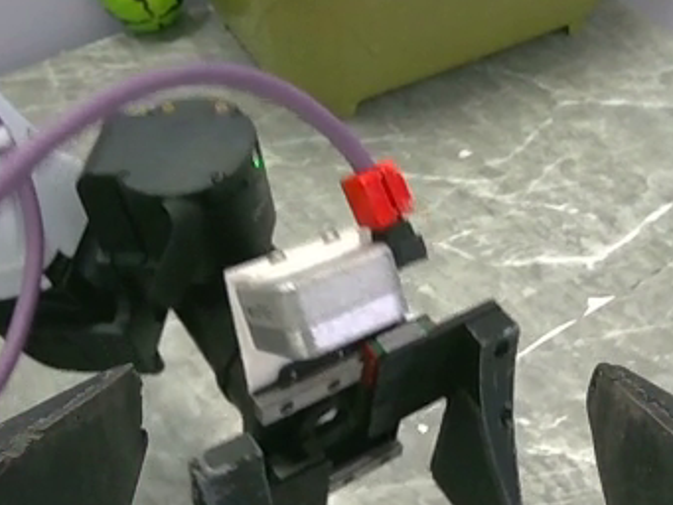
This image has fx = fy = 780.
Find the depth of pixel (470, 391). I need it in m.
0.308

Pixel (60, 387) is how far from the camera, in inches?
20.7

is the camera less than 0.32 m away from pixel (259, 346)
yes

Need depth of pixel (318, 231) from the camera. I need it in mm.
603

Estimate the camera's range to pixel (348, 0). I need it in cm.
58.0

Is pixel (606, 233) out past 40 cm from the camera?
yes

